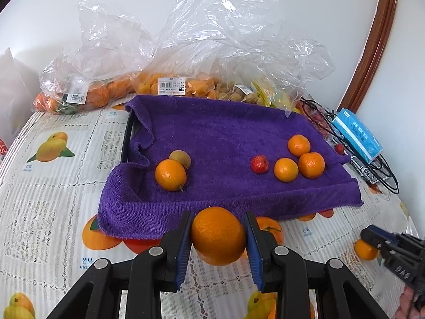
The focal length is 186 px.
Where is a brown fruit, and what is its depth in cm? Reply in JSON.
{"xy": [179, 158], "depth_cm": 20.5}
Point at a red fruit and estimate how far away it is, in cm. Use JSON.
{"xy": [260, 165], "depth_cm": 23.7}
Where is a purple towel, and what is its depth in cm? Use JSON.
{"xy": [221, 134], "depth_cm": 29.5}
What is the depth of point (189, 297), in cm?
12.7
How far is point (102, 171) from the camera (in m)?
0.19
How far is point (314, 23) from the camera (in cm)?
36.3
